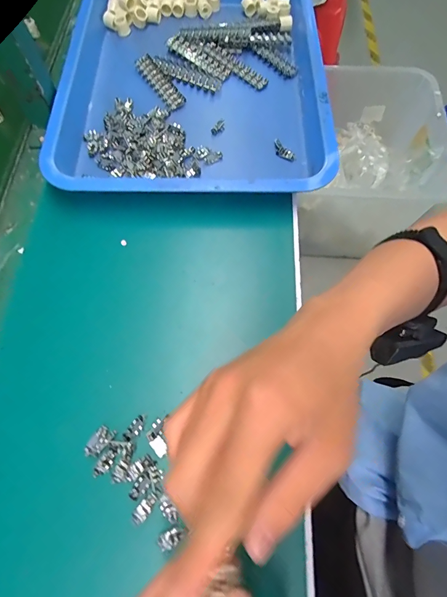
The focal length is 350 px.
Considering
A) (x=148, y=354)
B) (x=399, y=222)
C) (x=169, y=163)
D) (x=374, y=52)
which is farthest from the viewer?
(x=374, y=52)

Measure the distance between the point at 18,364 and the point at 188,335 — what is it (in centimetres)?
20.5

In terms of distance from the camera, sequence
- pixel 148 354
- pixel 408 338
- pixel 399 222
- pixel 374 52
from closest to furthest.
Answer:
pixel 408 338, pixel 148 354, pixel 399 222, pixel 374 52

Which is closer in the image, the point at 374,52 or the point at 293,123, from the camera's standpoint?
the point at 293,123

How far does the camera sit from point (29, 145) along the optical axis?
44.7 cm

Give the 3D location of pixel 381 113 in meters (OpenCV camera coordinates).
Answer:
(0.530, -0.619, 1.145)

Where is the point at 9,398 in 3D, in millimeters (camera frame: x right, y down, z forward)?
(-216, 100, 355)

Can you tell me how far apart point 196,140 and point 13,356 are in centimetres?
32.7

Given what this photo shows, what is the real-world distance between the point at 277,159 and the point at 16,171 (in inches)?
13.01

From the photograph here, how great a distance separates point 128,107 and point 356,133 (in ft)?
3.227

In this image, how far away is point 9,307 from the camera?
372 mm

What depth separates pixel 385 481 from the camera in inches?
16.14

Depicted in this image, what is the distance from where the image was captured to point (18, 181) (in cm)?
42.9

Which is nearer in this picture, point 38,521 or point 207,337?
point 38,521

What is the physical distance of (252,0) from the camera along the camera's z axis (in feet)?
1.781

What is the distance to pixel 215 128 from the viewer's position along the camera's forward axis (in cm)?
44.5

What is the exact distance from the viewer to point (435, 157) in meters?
0.880

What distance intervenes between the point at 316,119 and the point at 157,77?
0.229m

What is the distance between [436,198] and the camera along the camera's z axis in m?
0.894

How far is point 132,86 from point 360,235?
2.710 feet

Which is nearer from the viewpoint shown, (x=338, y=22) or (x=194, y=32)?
(x=194, y=32)

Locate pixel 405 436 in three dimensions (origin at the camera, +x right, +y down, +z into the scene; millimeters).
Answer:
(182, 137, 349)

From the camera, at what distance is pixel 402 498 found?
1.115ft
